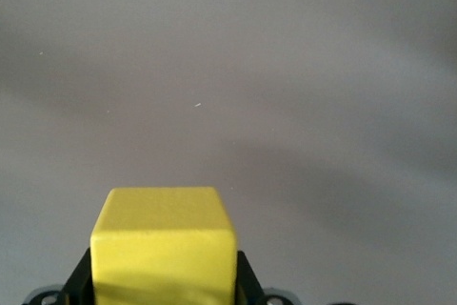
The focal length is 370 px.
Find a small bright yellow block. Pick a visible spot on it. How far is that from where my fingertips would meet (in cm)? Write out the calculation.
Where the fingertips would meet: pixel (169, 269), depth ≈ 16.4 cm
Small bright yellow block: pixel (163, 242), depth ≈ 12.7 cm
Ahead = object depth − fingertip depth = 12.7 − 16.4 = -3.7 cm
Right of the fingertips ≈ 0.0 cm
Down from the fingertips ≈ -2.3 cm
Total distance = √(ahead² + right² + down²) = √((-3.7)² + 0.0² + (-2.3)²) = 4.4 cm
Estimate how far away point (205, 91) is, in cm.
37.2
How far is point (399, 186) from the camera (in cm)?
38.3
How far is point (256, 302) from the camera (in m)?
0.114
